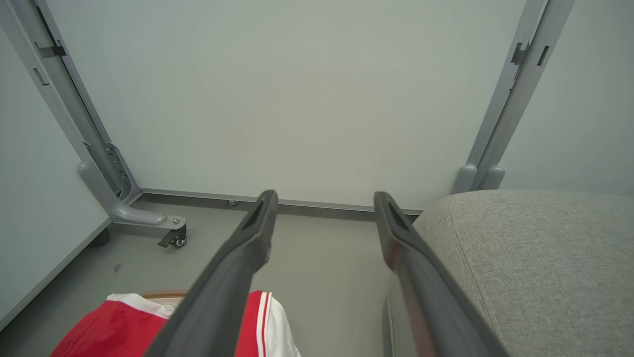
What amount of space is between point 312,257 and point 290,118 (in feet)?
1.172

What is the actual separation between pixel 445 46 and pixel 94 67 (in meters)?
0.767

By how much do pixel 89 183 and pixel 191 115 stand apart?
301mm

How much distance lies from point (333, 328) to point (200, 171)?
528 millimetres

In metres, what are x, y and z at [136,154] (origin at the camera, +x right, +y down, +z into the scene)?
(-0.515, -0.065, 0.679)

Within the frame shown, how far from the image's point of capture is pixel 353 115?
0.539 m

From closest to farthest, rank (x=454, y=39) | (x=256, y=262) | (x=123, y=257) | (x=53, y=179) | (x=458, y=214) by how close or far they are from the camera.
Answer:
(x=256, y=262), (x=458, y=214), (x=454, y=39), (x=53, y=179), (x=123, y=257)

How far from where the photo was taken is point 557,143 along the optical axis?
51.4cm

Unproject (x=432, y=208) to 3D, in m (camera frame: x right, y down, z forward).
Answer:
(0.171, 0.045, 0.359)

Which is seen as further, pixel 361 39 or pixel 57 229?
pixel 57 229

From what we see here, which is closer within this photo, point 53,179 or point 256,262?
point 256,262

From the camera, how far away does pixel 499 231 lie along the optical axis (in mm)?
265

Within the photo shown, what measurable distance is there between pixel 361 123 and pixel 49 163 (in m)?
0.685

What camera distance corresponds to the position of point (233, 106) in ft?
1.836

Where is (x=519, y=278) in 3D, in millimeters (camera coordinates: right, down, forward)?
(188, 94, 218)

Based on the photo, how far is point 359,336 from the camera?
0.479 m

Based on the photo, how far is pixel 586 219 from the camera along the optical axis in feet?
0.842

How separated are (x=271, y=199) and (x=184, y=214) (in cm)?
79.6

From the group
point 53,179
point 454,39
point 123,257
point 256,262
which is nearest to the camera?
point 256,262

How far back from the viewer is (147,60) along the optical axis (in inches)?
20.45

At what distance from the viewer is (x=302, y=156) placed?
2.021 feet

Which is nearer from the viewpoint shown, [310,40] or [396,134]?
[310,40]

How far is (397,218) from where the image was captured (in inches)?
3.62
